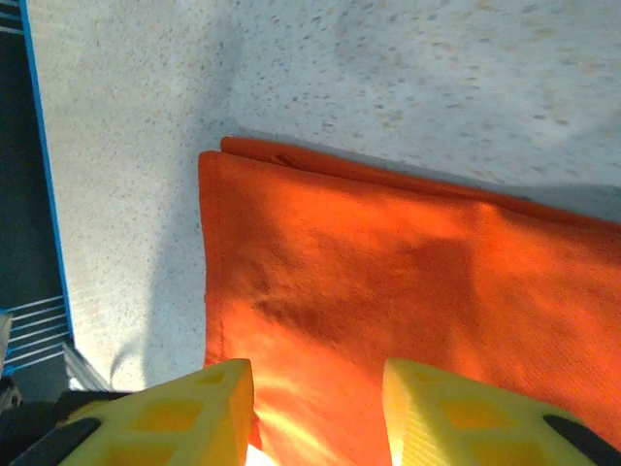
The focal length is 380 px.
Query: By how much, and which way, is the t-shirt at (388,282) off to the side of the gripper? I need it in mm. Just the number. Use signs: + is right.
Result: +36
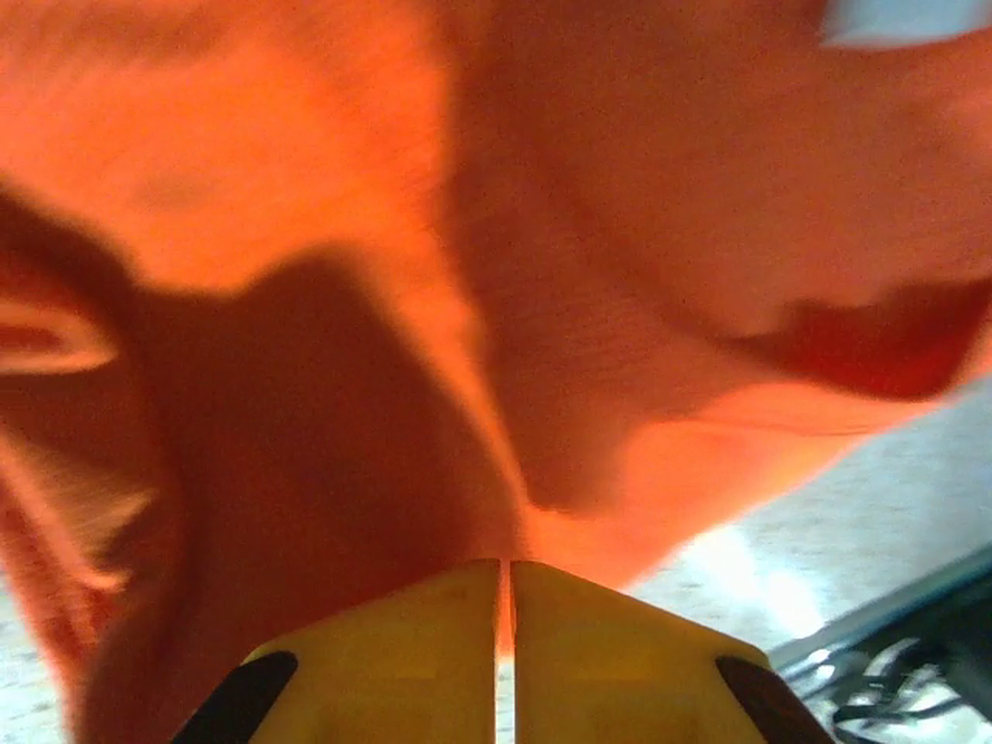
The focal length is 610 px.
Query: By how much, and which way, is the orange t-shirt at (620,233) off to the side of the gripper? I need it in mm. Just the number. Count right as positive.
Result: +21
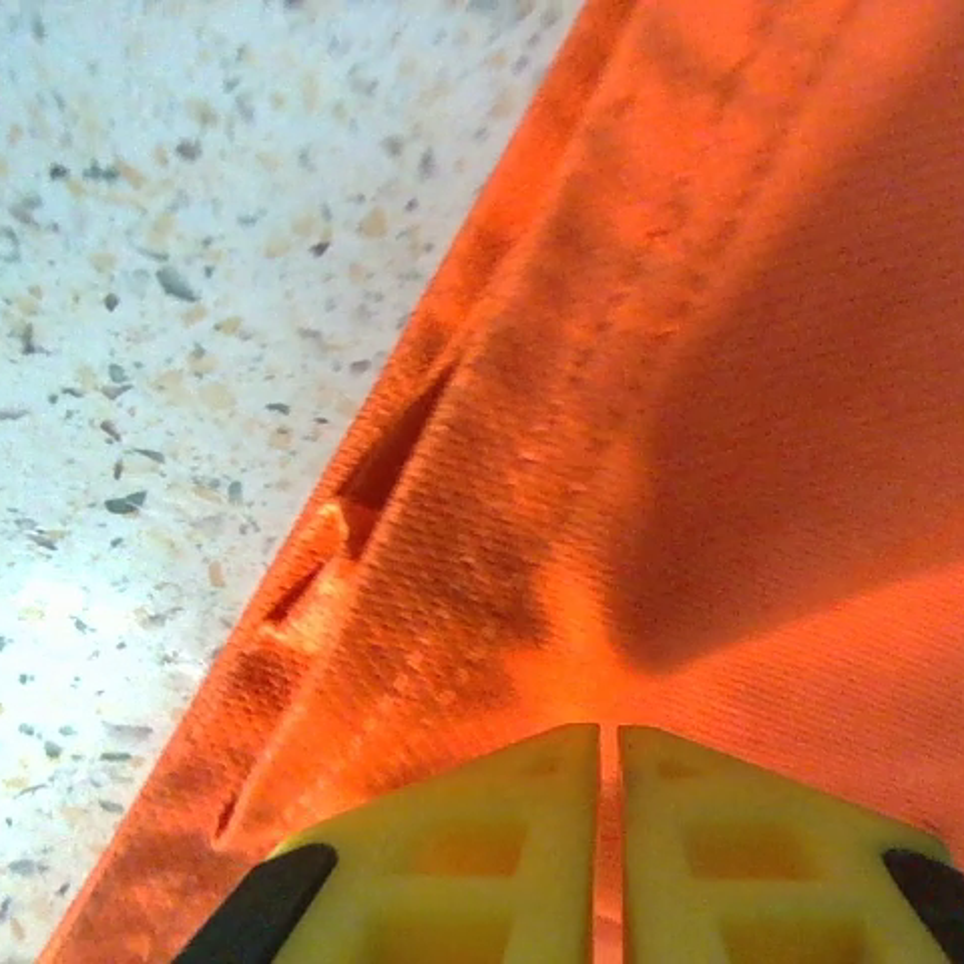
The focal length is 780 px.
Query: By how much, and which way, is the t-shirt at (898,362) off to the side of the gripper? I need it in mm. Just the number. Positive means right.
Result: +35
